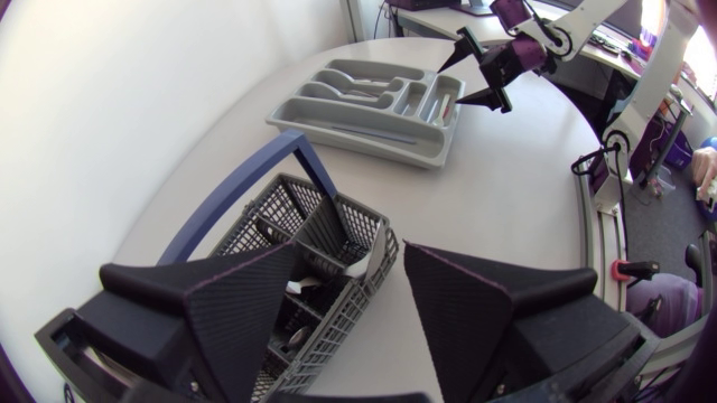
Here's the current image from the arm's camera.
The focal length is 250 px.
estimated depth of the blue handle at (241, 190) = 15.8 centimeters
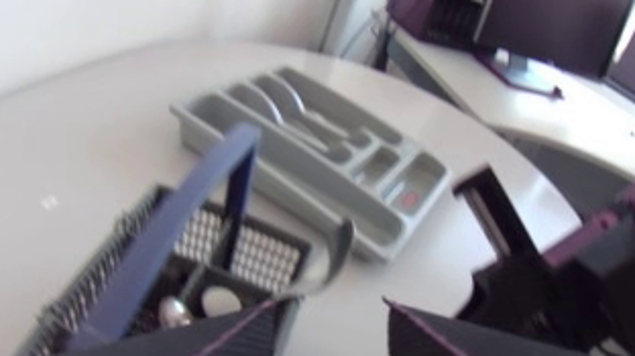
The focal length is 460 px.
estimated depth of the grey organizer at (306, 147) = 62.4 centimeters
